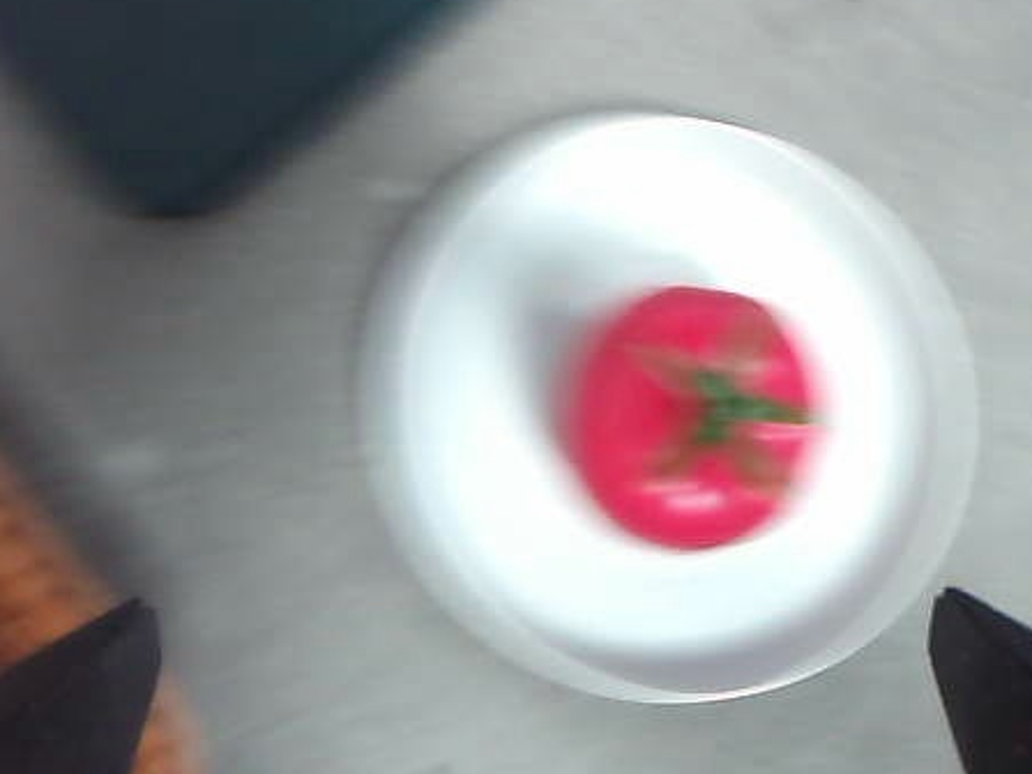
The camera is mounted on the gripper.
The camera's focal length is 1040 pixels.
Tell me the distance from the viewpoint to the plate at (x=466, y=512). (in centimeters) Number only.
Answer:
33.5
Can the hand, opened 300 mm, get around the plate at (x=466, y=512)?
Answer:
Yes.
